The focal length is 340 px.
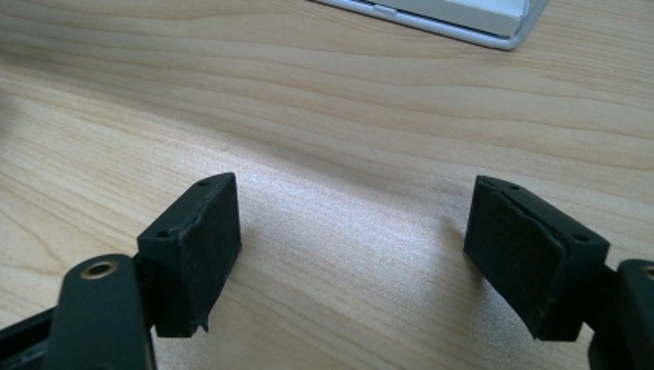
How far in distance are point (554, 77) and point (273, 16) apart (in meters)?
0.126

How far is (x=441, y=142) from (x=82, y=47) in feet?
0.517

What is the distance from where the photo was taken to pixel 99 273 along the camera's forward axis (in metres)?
0.063

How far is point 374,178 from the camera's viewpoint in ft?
0.381

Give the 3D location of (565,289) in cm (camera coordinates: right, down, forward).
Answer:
(4.4, 1.9, 6.2)

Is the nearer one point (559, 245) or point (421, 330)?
point (559, 245)

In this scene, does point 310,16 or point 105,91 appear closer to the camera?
point 105,91

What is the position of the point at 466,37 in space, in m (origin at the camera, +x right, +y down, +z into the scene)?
(0.061, -0.064, 0.145)

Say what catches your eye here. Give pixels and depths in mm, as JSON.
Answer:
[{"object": "rack", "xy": [463, 19], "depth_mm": 140}]

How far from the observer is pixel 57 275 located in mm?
100

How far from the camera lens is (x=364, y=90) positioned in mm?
135

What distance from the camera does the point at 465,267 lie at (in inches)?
4.02

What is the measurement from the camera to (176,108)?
0.130 metres

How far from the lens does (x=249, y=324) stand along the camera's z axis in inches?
3.70

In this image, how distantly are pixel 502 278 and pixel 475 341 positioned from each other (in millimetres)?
27

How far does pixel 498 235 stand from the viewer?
3.06 inches

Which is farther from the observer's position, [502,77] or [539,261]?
[502,77]

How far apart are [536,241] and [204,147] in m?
0.105
